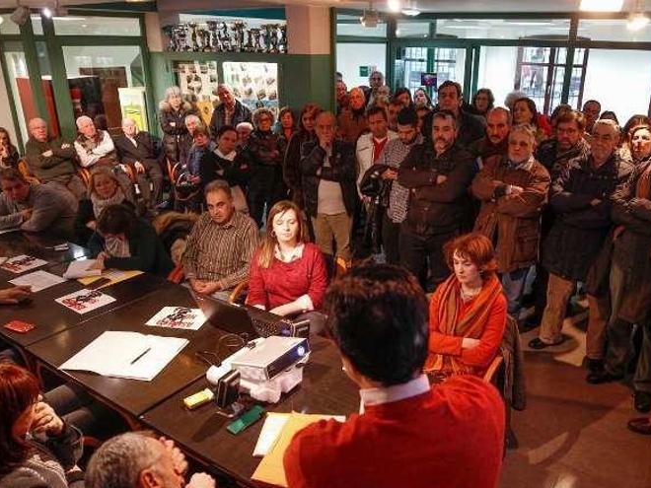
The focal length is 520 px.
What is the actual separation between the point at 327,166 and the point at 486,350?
271 centimetres

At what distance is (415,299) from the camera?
1.14 m

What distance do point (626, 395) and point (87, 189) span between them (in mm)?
5471

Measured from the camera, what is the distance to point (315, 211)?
497 cm

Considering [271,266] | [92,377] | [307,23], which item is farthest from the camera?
[307,23]

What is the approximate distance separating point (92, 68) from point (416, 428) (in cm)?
902

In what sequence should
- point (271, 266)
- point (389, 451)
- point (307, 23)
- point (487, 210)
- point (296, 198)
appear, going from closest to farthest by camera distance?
1. point (389, 451)
2. point (271, 266)
3. point (487, 210)
4. point (296, 198)
5. point (307, 23)

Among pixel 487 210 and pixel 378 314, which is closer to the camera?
pixel 378 314

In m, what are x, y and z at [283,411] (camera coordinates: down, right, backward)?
(0.67, -0.16, -2.09)

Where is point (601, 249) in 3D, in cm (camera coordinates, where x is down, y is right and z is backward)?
(4, 187, -339)

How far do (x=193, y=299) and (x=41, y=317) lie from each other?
0.79 m

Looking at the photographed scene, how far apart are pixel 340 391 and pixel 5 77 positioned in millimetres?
8109

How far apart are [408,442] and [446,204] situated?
301 cm

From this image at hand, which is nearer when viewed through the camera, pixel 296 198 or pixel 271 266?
pixel 271 266

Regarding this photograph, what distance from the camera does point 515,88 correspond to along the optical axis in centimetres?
915

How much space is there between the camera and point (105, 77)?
8.74m

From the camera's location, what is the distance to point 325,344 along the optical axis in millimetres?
2576

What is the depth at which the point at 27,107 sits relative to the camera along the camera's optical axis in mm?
8413

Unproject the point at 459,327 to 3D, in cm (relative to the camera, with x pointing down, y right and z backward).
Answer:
(42, 67, -257)

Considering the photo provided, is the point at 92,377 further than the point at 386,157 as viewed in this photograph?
No

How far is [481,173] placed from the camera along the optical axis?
380 centimetres

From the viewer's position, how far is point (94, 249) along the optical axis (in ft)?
13.1

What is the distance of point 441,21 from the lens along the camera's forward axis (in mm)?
8732
